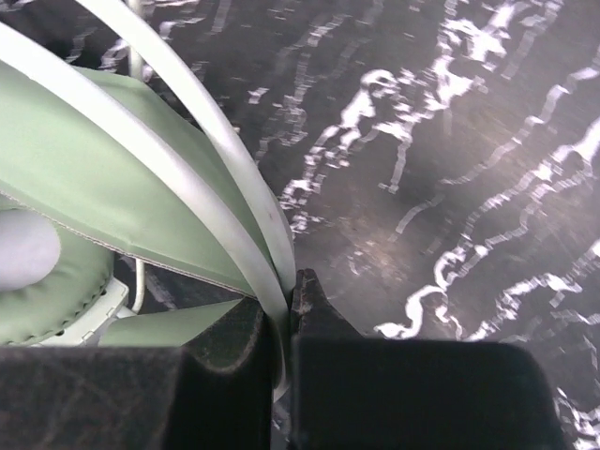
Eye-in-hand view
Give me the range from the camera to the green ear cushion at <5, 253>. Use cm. 18.8 cm.
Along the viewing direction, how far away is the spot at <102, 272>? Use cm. 20.9 cm.
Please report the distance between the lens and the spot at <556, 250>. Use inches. 11.2 in.
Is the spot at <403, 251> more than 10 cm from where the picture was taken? Yes.
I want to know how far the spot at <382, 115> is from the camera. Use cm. 30.7 cm.
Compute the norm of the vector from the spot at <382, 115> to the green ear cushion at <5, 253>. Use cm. 25.0 cm.
